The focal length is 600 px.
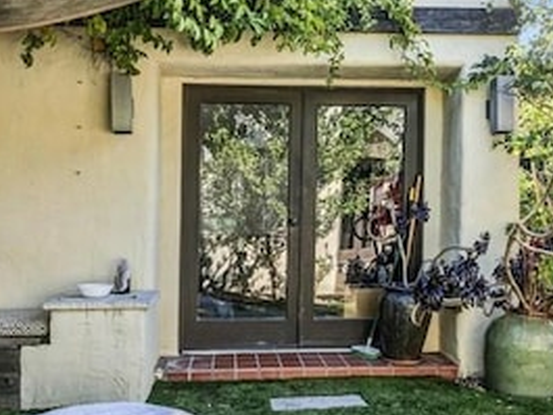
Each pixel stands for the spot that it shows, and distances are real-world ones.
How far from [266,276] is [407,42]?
7.29 ft

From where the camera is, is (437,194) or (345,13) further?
(437,194)

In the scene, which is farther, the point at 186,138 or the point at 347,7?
the point at 186,138

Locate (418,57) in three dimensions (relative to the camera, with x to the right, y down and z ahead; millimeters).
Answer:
(1047, -1109, 4414)

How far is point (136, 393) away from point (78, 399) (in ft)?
1.19

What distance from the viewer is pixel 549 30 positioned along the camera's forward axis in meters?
4.26

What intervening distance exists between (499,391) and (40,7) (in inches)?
150

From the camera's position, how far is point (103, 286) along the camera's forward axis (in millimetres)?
4104

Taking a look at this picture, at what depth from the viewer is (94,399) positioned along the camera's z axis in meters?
3.84

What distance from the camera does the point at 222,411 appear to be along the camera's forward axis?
381 cm

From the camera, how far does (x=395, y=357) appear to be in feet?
15.5

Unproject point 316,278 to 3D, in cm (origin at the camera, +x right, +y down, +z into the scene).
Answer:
(34, 60, 517)

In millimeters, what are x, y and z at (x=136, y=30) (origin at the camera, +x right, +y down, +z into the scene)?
(-930, -1184, 3995)

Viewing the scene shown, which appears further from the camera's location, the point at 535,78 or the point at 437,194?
the point at 437,194

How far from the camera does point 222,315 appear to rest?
16.8 ft

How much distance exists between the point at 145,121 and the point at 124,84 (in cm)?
32

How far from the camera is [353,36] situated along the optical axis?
440cm

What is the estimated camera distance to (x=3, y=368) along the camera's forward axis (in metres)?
3.80

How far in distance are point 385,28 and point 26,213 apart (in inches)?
117

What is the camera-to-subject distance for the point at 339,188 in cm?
518

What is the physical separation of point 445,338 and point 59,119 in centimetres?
345
